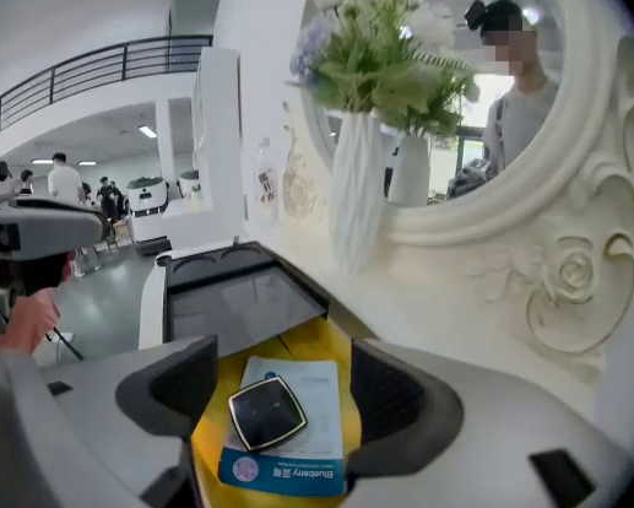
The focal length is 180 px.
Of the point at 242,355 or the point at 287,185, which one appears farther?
the point at 287,185

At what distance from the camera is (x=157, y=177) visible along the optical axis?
1798 mm

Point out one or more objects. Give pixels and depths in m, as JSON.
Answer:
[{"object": "yellow-lined box", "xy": [329, 355], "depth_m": 0.236}, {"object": "black square compact", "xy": [267, 414], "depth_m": 0.147}]

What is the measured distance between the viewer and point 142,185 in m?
1.610

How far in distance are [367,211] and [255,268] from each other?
0.205 metres

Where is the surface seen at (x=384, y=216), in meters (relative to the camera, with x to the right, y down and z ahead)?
(0.099, -0.054, 0.265)

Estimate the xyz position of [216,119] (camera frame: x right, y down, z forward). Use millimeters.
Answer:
(-623, -885, 926)

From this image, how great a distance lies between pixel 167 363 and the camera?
43 mm

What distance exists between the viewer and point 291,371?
20.4 cm

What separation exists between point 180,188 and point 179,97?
154.1 centimetres

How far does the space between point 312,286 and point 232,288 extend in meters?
0.124

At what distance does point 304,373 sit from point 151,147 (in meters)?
4.834

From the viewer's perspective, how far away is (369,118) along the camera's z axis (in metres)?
0.186

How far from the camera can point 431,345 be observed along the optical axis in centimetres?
16.5

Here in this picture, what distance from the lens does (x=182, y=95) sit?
1.818 meters

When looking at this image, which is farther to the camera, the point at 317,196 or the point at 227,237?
the point at 227,237

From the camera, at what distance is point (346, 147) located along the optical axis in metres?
0.208

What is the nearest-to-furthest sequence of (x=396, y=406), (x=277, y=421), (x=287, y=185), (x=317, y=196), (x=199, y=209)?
(x=396, y=406), (x=277, y=421), (x=317, y=196), (x=287, y=185), (x=199, y=209)
